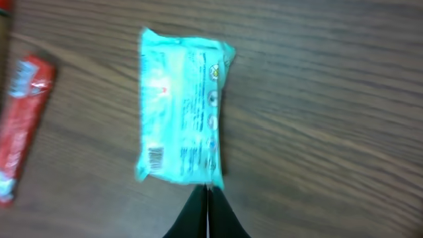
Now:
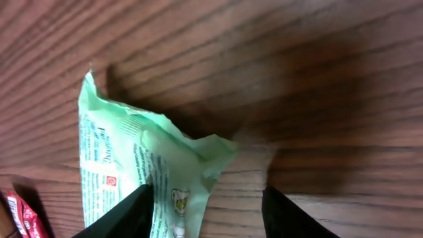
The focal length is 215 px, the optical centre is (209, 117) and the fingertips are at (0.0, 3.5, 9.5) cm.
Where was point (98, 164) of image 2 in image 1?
[155, 81]
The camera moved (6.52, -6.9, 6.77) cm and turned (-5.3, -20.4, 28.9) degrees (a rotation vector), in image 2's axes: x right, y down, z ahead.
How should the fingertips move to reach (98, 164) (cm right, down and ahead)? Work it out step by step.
Same point in image 1: (155, 81)
Lens distortion: small
Corrected for the turn = (155, 81) rotated by (5.3, 20.4, -28.9) degrees = (214, 74)
Shift in x = 214 − 98 = 116 px
Pixels from centre = 214 − 209 = 5 px
Depth = (focal length × move right − pixels from centre × move ahead) ÷ shift = (215 × 6.52 − 5 × 6.77) ÷ 116 = (1401.8 − 33.85) ÷ 116 = 1367.95 ÷ 116 = 11.8 cm
Right of the camera = (x − centre x) × depth ÷ focal length = (98 − 209) × 11.8 ÷ 215 = -6.1 cm
Down from the camera = (y − centre y) × depth ÷ focal length = (164 − 117) × 11.8 ÷ 215 = 2.6 cm
From the fingertips = (right, down, depth) − fingertips = (-6.1, 2.6, 11.8) − (0.0, 3.5, 9.5) = (-6.1, -0.9, 2.3) cm
Between the fingers? no
